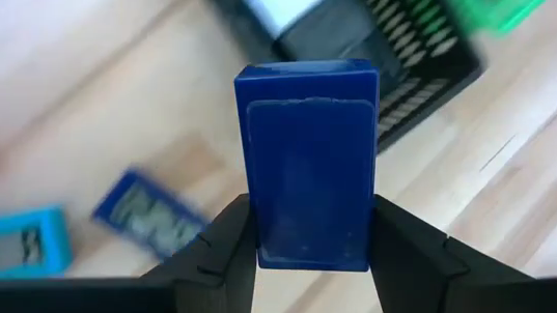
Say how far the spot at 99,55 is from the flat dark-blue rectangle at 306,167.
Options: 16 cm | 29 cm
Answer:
16 cm
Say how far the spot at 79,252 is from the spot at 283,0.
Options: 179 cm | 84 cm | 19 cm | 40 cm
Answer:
19 cm
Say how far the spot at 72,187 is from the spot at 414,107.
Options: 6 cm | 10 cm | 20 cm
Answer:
20 cm
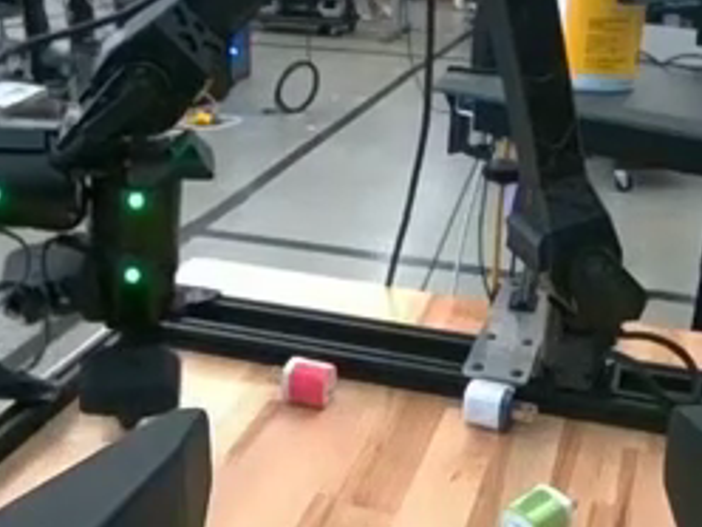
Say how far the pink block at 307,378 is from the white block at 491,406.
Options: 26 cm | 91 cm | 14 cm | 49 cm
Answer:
14 cm
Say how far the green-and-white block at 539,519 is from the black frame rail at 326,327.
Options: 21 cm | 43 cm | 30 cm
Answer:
30 cm
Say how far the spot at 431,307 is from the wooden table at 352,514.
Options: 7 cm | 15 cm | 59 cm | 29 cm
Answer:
29 cm
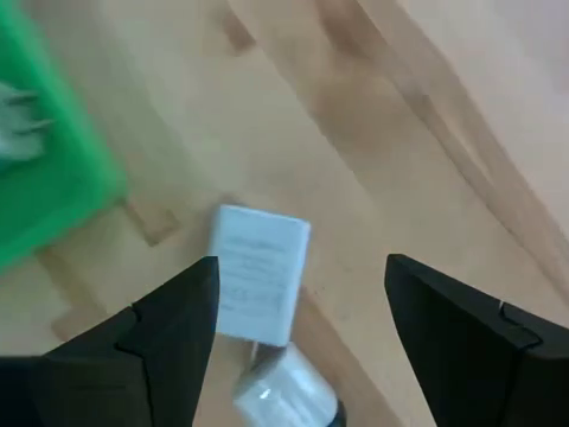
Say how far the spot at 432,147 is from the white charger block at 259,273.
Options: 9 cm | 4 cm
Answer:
9 cm
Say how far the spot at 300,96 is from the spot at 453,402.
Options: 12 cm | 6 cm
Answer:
12 cm
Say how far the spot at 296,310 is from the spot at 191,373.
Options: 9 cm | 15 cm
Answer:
9 cm
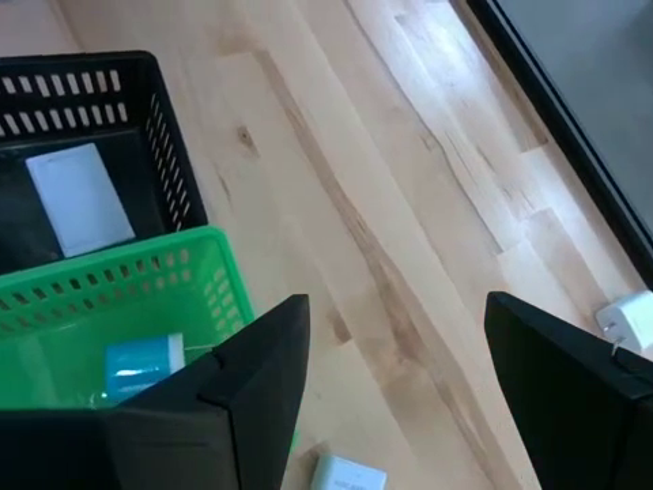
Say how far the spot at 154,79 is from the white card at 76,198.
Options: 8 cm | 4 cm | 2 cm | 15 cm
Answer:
8 cm
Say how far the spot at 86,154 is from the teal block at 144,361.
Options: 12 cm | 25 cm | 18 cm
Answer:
12 cm
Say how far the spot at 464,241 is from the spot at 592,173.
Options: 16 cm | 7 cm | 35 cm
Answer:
16 cm
